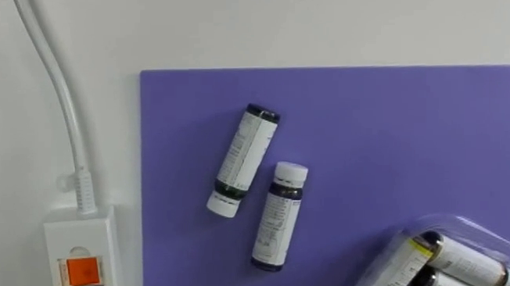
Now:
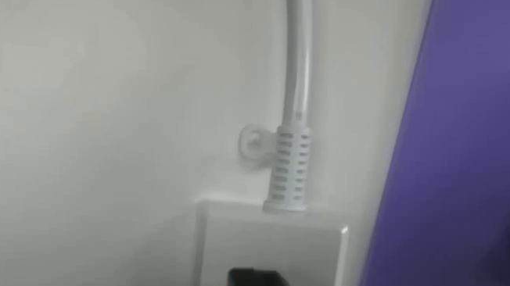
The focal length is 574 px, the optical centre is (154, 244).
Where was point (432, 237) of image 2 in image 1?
[169, 209]
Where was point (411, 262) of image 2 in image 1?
[162, 222]
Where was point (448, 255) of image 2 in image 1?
[179, 216]
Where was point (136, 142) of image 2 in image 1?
[12, 188]
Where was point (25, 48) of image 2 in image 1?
out of view
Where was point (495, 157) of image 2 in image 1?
[189, 165]
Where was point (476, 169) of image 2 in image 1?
[182, 172]
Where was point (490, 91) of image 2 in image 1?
[178, 134]
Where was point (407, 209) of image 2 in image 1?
[153, 197]
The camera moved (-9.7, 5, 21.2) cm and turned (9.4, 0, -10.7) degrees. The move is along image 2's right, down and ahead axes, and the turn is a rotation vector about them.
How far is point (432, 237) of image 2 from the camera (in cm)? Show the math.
In image 1: (169, 209)
Lens distortion: small
Corrected for the turn = (169, 209) rotated by (-9.4, 0, 10.7) degrees = (167, 306)
Disparity in x = 167 − 432 = -265 px
Pixels from centre = 167 − 154 = 13 px
Depth = (focal length × move right − pixels from centre × move ahead) / disparity = (574 × (-9.7) − 13 × 21.2) / (-265) = (-5567.8 − 275.6) / (-265) = -5843.4 / (-265) = 22.1 cm
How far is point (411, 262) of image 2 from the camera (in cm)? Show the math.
In image 1: (162, 222)
Lens distortion: small
Corrected for the turn = (162, 222) rotated by (-9.4, 0, 10.7) degrees = (157, 318)
Disparity in x = 157 − 411 = -254 px
Pixels from centre = 157 − 154 = 3 px
Depth = (focal length × move right − pixels from centre × move ahead) / disparity = (574 × (-9.7) − 3 × 21.2) / (-254) = (-5567.8 − 63.6) / (-254) = -5631.4 / (-254) = 22.2 cm
